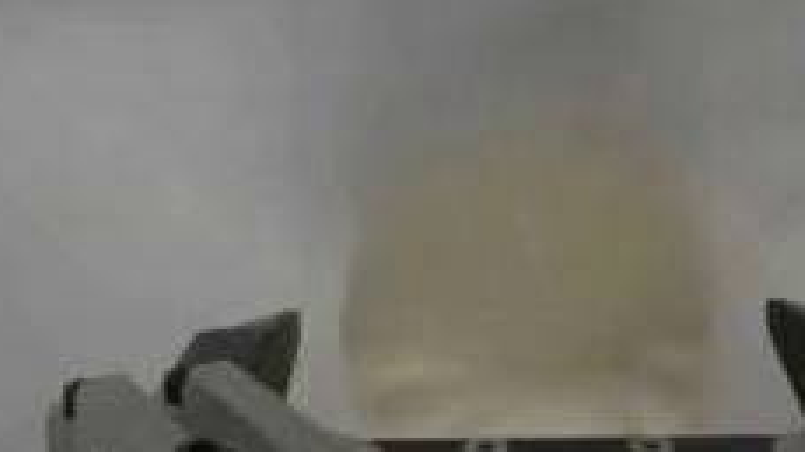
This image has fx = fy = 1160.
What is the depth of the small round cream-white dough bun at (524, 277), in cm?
25.7
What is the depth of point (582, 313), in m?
0.254
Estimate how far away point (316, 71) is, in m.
0.240
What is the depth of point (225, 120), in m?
0.239
